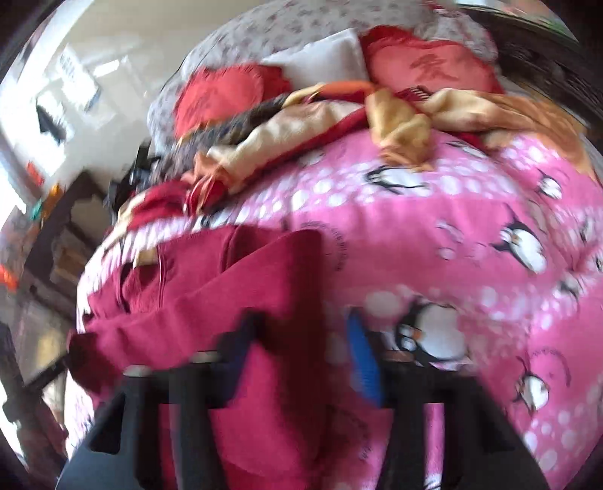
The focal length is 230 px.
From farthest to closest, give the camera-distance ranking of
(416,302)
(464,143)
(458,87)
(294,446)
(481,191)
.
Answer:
(458,87), (464,143), (481,191), (416,302), (294,446)

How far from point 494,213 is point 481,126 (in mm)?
189

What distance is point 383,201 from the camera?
167 millimetres

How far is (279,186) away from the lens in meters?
0.23

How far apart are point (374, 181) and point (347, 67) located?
0.50 metres

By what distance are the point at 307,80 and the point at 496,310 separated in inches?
22.71

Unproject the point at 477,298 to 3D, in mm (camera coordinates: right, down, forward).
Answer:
(117, 30, 121)

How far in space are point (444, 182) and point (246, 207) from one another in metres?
0.18

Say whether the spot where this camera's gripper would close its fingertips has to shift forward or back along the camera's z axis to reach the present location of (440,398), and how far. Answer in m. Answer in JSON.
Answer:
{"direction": "back", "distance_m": 0.073}

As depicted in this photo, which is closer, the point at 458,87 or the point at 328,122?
the point at 328,122

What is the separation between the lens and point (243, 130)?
25.4 centimetres

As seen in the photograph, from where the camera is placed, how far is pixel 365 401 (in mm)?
119

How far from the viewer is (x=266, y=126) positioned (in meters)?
0.24

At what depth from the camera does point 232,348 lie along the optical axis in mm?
77

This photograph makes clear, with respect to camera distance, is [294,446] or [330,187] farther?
[330,187]

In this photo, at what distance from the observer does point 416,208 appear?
156 millimetres

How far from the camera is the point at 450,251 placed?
13.9cm

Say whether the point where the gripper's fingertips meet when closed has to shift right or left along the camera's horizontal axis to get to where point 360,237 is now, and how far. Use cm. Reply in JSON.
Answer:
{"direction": "right", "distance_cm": 4.0}

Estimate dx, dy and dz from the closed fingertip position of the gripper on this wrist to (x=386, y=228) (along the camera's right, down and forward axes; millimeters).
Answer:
(59, -54, 28)

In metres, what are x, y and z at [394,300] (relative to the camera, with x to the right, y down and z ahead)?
(0.053, 0.027, 0.124)

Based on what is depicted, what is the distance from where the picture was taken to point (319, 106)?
239mm

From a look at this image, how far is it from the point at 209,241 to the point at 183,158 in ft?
0.69

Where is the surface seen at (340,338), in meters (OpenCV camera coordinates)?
(0.022, 0.050, 0.130)

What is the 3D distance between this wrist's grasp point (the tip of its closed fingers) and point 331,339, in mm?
22

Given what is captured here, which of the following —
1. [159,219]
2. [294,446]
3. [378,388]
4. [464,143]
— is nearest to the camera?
[378,388]

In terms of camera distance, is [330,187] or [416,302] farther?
[330,187]

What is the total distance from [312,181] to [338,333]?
0.14 metres
